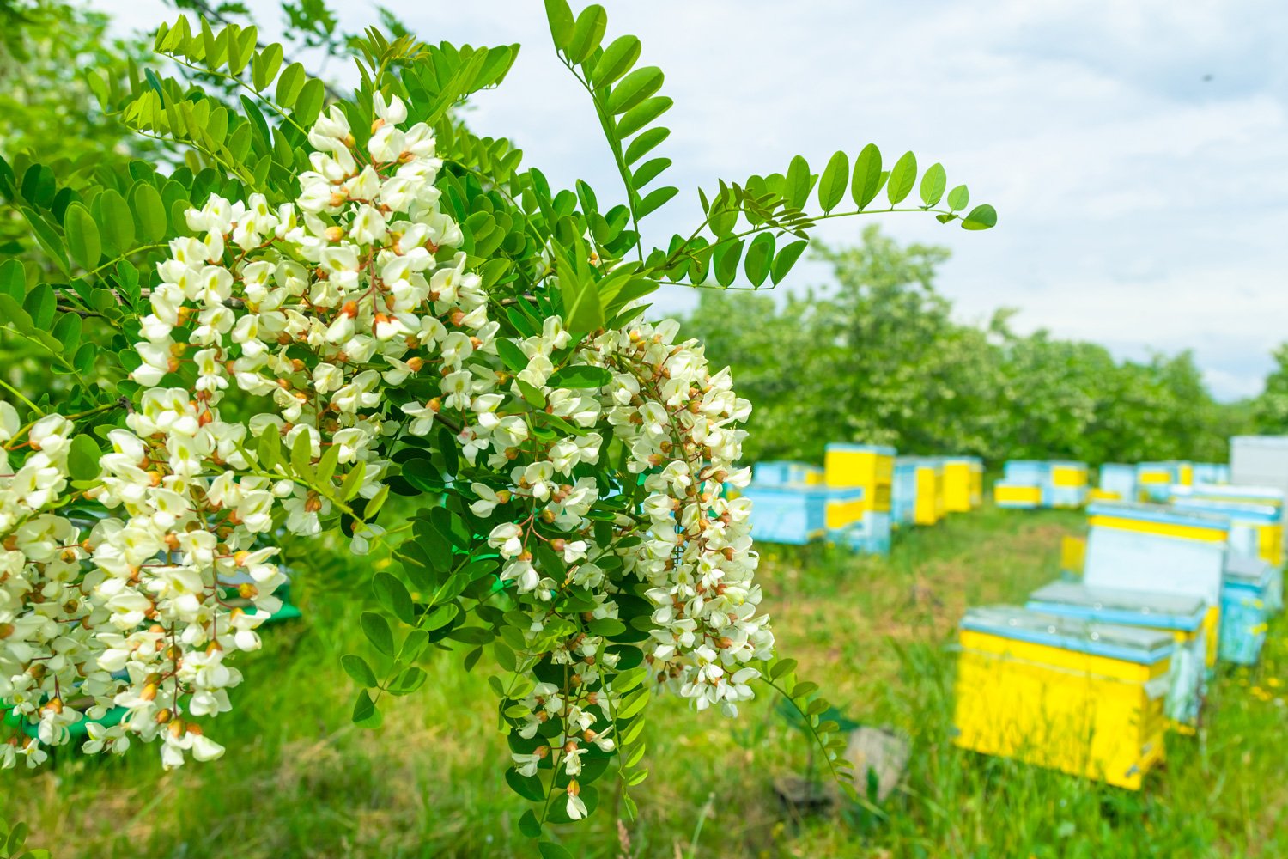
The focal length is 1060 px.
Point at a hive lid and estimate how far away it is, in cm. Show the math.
Pixel: (1072, 634)
Opposite edges: (966, 616), (1172, 649)
Size in the image = √((1172 - 966)² + (649 - 616)²) = 209 px
Physical size ≈ 49.3 cm
Depth = focal length × physical size / size in the image = 1060 × 49.3 / 209 = 250.0 cm
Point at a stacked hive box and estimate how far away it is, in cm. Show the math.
Pixel: (1063, 693)
Opposite edges: (960, 665), (1163, 719)
Size in the image = √((1163 - 960)² + (719 - 665)²) = 210 px
Physical size ≈ 49.3 cm
Depth = focal length × physical size / size in the image = 1060 × 49.3 / 210 = 248.8 cm
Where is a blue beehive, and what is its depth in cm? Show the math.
Pixel: (1145, 617)
Opposite edges: (1053, 582), (1205, 673)
Size in the image = √((1205 - 1053)² + (673 - 582)²) = 177 px
Physical size ≈ 45.7 cm
Depth = focal length × physical size / size in the image = 1060 × 45.7 / 177 = 273.7 cm
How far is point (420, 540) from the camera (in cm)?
117.0
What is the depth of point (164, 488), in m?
1.07
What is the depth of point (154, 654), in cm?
106.8
